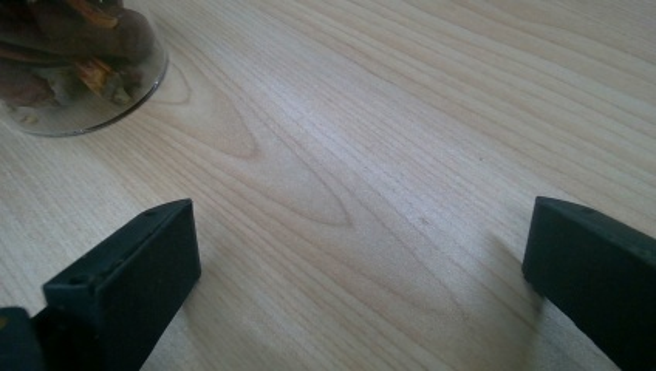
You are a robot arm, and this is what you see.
Of the point at (217, 255) and the point at (639, 243), the one in front from the camera's view is the point at (639, 243).
Looking through the camera, the point at (307, 44) is about 13.8 cm away.
Out of the point at (42, 300) and the point at (218, 112), closest to the camera is the point at (42, 300).
The point at (85, 142) sits 11.7 cm from the camera.
Looking through the camera, the point at (588, 87) is about 12.6 cm away.
